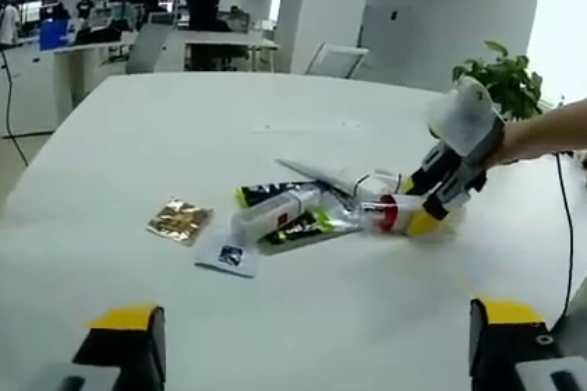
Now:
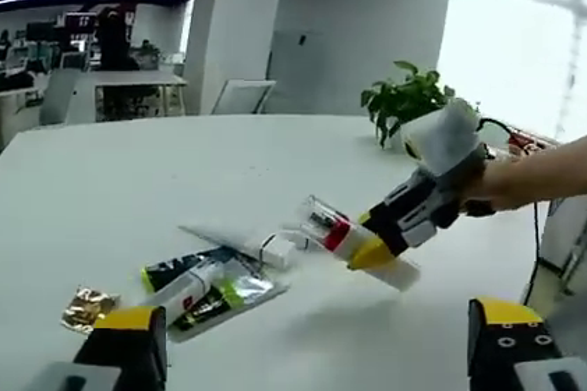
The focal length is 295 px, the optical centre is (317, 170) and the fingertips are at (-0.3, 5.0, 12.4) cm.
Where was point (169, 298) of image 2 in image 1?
[265, 212]
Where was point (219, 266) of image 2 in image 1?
[316, 193]
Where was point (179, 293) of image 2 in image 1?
[275, 209]
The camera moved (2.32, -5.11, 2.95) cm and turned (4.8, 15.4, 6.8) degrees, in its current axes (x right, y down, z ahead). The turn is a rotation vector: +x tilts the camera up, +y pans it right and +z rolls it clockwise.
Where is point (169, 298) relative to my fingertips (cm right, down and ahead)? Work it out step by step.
Match in image 1: (265, 212)
Lens distortion: too large to triangulate
Depth by eye ≈ 25.8 cm
Right of the camera ≈ -15.4 cm
Down from the camera ≈ 13.3 cm
Offset = (right, down, depth) − fingertips = (-15.4, 13.3, 25.8) − (-0.3, 5.0, 12.4) = (-15.1, 8.3, 13.4) cm
Would closing now pinch that exact spot? no
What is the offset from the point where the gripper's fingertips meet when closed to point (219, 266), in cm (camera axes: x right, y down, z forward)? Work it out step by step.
Match in image 1: (316, 193)
Lens distortion: too large to triangulate
Depth by eye ≈ 33.6 cm
Right of the camera ≈ -12.0 cm
Down from the camera ≈ 11.8 cm
Offset = (right, down, depth) − fingertips = (-12.0, 11.8, 33.6) − (-0.3, 5.0, 12.4) = (-11.7, 6.8, 21.2) cm
Would closing now pinch that exact spot? no
